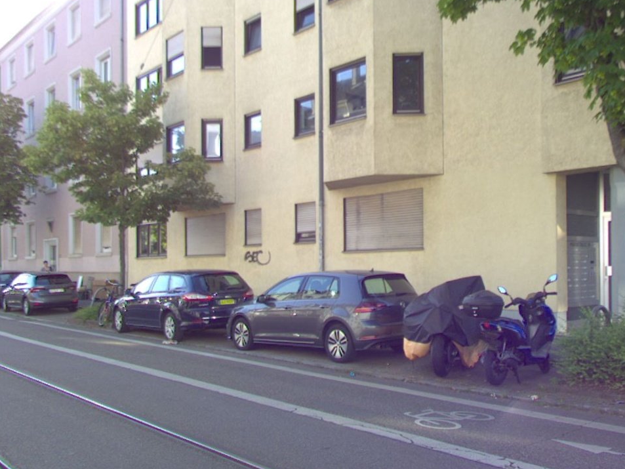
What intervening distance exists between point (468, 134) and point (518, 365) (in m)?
6.26

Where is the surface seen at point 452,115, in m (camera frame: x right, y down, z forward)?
(2.84, -2.35, 13.26)

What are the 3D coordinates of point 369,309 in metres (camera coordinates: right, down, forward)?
(0.89, 1.14, 10.18)

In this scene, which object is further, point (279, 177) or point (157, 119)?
point (157, 119)

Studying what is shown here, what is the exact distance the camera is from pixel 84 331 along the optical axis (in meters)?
17.9

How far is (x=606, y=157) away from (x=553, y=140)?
1056mm

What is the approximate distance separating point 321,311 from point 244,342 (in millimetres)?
2203

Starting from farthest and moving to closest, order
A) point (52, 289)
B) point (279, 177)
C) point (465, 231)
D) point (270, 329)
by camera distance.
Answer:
1. point (52, 289)
2. point (279, 177)
3. point (465, 231)
4. point (270, 329)

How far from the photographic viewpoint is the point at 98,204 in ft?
64.8

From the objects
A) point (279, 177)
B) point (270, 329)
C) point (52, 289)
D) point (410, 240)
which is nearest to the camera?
point (270, 329)

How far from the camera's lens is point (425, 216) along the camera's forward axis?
45.0ft

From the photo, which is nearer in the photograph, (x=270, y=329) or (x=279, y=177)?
(x=270, y=329)

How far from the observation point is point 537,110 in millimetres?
11790

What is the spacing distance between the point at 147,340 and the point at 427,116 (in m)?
7.90

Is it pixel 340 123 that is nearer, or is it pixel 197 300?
pixel 197 300

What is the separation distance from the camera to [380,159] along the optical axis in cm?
1354

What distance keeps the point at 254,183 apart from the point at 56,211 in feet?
55.2

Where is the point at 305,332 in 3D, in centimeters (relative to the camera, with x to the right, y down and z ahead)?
(-10, 159, 1091)

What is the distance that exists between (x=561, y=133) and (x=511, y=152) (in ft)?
3.79

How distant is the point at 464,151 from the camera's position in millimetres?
13019

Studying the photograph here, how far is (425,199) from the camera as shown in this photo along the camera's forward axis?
13.8 m

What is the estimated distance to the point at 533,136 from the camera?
11841 millimetres

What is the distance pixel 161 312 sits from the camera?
14276mm
